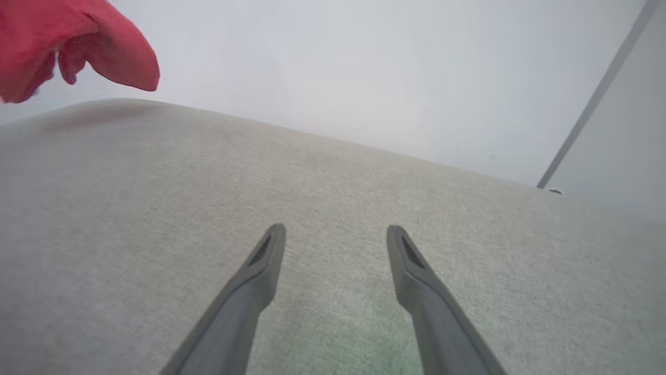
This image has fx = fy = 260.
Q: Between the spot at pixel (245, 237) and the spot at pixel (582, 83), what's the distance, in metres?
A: 0.539 m
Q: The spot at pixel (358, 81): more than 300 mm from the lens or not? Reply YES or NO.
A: YES
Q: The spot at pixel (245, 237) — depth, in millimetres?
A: 192 mm
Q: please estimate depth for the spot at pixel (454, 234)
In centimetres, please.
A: 21.2 cm
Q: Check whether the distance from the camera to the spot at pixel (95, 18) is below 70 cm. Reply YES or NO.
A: YES
